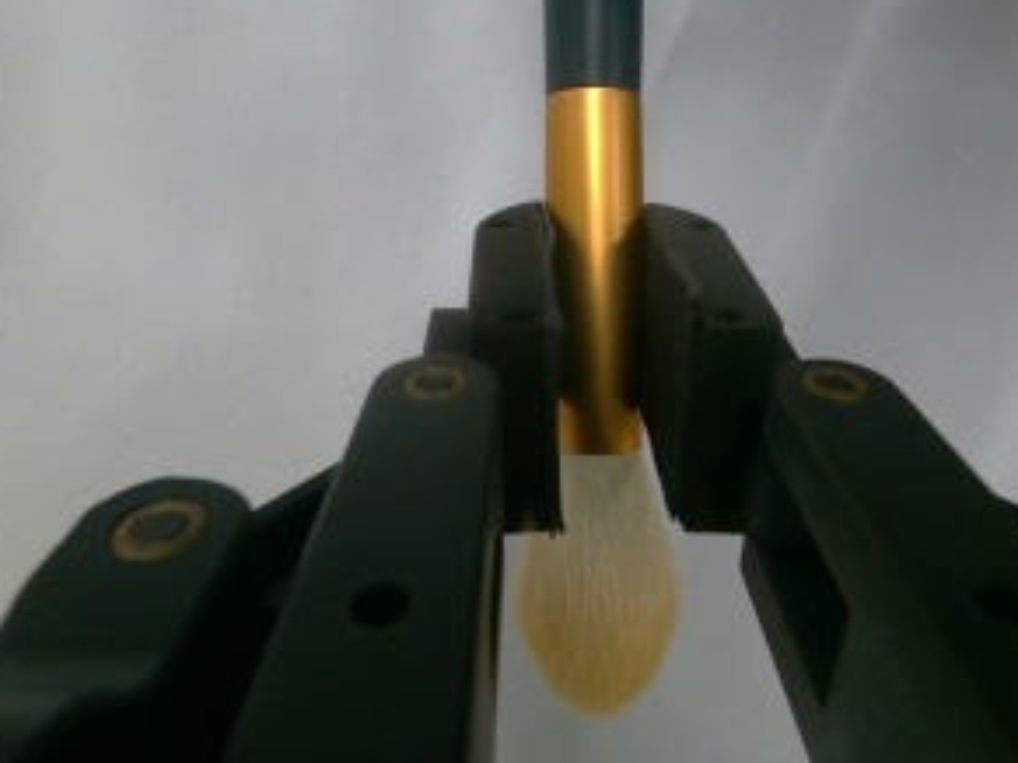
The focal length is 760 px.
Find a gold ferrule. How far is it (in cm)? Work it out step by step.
Location: (592, 194)
Opposite edges: (594, 89), (594, 453)
Span in the image = 453 - 89 = 364 px
Actual span ~ 4.9 cm
Depth = focal length * actual span / span in the image = 760 * 4.9 / 364 = 10.2 cm
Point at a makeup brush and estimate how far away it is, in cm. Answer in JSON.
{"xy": [596, 666], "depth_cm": 9.3}
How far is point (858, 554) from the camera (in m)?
0.062
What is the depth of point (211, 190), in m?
0.162
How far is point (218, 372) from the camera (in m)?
0.162
